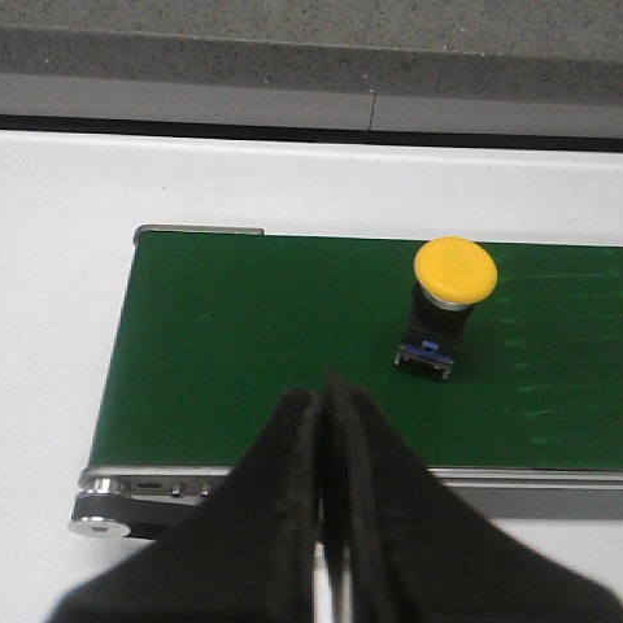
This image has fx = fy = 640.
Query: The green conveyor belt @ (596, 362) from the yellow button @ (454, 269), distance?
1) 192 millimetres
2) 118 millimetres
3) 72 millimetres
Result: 2
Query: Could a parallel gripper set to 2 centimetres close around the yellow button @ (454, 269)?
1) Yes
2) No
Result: 2
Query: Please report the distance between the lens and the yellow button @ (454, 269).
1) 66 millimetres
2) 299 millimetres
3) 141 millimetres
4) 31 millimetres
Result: 2
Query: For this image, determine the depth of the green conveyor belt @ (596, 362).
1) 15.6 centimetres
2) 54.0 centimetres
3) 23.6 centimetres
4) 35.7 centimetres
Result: 4
